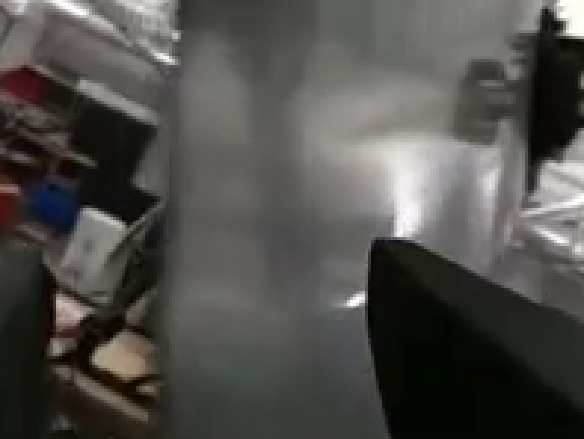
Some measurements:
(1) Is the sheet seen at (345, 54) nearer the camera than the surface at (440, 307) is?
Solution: No.
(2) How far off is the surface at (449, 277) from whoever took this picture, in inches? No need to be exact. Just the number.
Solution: 4
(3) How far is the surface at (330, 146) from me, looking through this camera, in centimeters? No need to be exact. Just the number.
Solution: 11
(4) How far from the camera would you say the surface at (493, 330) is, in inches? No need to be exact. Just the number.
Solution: 3
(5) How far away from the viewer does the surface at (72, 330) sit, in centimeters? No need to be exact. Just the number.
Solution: 247
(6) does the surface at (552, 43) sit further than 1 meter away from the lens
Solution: No.
